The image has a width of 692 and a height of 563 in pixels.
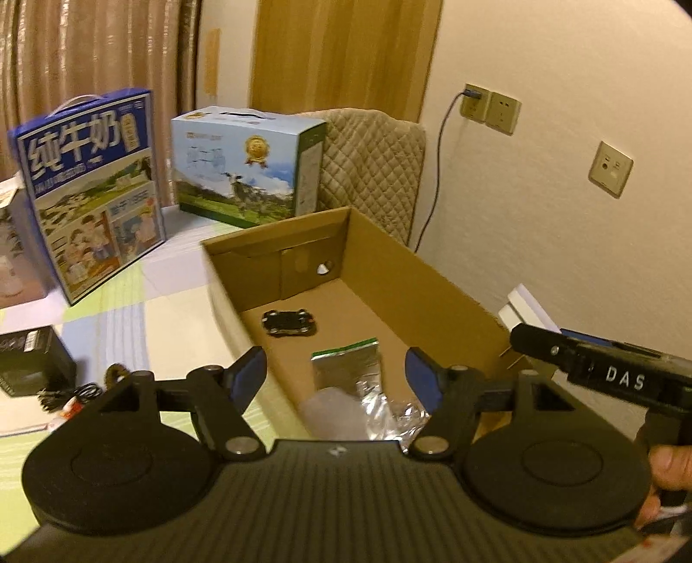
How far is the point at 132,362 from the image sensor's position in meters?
0.34

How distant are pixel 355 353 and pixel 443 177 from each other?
2.195 feet

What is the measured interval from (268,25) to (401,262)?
0.54m

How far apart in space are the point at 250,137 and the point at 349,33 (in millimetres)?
385

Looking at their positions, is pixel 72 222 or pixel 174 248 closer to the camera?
pixel 72 222

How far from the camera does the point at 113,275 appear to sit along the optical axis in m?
0.44

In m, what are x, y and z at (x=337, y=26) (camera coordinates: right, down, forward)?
(-0.001, -0.553, 0.564)

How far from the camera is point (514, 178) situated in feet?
2.17

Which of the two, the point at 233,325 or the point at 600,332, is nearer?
the point at 233,325

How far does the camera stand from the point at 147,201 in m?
0.46

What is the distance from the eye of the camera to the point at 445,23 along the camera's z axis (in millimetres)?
648

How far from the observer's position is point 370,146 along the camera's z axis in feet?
2.50

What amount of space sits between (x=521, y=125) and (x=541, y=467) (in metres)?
0.77

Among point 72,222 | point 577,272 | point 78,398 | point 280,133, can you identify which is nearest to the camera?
point 78,398

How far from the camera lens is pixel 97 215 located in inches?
14.75

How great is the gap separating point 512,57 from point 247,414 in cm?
86.0

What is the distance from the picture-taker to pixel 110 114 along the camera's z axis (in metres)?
0.32

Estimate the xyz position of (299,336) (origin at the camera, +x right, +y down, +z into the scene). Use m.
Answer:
(-0.050, 0.080, 0.415)

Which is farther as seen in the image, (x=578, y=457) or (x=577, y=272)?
(x=577, y=272)

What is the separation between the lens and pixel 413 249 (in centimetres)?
101.4

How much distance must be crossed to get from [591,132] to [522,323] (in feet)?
1.93

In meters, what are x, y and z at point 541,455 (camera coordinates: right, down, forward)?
(0.042, 0.037, 0.049)

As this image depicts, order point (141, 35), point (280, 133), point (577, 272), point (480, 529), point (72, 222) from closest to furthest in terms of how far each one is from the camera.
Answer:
point (480, 529) → point (72, 222) → point (280, 133) → point (577, 272) → point (141, 35)
